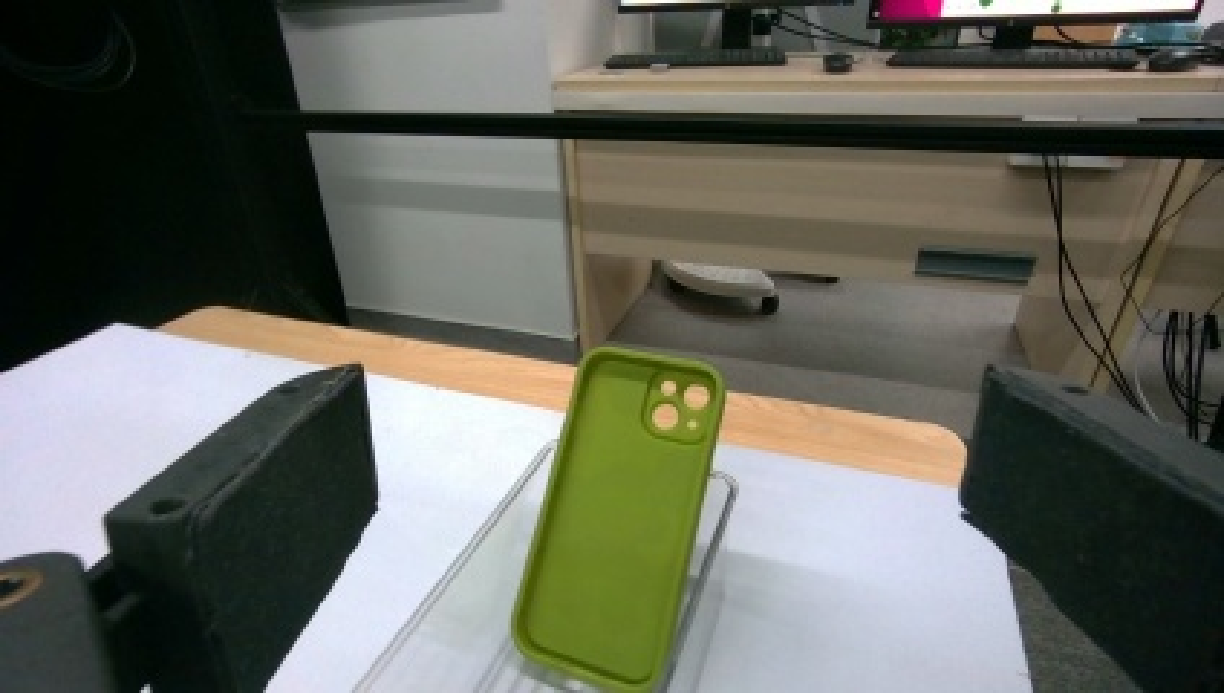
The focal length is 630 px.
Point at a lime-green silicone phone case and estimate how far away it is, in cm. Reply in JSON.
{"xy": [601, 590], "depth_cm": 29.2}
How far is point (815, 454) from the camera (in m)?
0.449
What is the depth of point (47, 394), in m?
0.534
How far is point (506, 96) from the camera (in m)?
1.444
